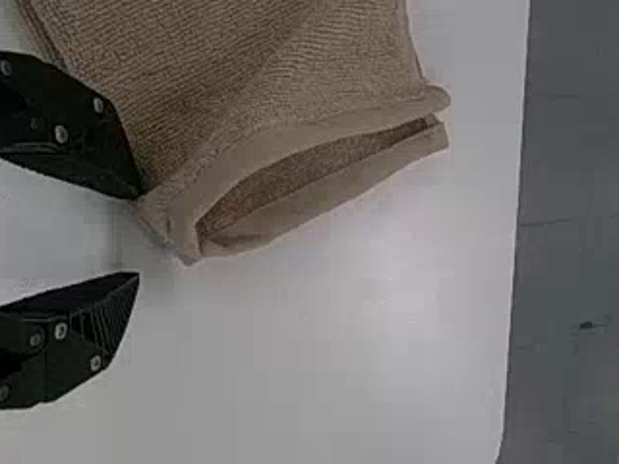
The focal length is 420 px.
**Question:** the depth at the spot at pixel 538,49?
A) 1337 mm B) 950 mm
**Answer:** A)

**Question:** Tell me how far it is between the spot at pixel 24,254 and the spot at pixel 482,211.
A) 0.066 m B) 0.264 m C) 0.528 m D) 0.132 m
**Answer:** B)

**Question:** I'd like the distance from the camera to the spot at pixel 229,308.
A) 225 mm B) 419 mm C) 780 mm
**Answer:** A)

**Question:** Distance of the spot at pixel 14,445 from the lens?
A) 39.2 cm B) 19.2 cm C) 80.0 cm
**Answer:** B)

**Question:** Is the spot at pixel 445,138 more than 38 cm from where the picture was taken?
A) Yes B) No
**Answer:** B)

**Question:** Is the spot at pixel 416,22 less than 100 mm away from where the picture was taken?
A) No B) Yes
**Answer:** A)

